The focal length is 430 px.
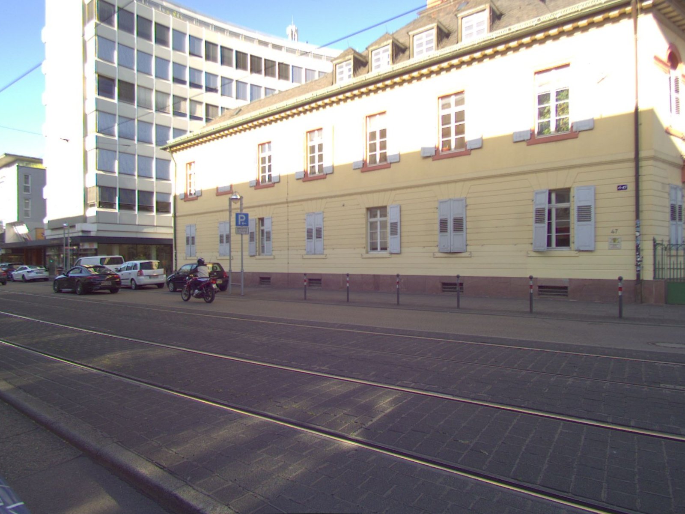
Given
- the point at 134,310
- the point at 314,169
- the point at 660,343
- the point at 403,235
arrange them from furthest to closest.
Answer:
the point at 314,169 → the point at 403,235 → the point at 134,310 → the point at 660,343

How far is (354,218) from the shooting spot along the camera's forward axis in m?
19.5

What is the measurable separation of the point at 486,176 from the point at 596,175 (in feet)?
11.2

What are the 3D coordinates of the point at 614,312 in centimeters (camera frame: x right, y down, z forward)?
(720, 142, 1177)

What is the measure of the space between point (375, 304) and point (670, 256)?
894 centimetres

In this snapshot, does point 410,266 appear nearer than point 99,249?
Yes

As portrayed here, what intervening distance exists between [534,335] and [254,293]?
561 inches

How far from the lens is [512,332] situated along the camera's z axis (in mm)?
8796

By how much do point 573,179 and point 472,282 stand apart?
186 inches

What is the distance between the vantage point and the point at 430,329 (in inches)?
362

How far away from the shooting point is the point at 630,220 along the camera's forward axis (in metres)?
13.5

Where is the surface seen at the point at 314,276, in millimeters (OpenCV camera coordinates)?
(-1413, 949, 20912)

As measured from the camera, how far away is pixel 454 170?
1672 cm

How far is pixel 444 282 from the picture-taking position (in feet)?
55.7

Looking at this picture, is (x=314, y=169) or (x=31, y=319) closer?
(x=31, y=319)

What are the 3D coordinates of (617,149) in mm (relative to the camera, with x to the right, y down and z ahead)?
(8492, -3240, 13686)

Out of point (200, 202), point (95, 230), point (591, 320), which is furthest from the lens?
point (95, 230)

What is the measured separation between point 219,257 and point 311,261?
23.9 ft

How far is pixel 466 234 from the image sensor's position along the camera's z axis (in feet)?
54.0

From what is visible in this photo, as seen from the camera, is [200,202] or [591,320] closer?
[591,320]

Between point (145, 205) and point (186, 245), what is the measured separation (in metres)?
15.5

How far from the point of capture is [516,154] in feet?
50.6

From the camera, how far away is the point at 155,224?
132ft
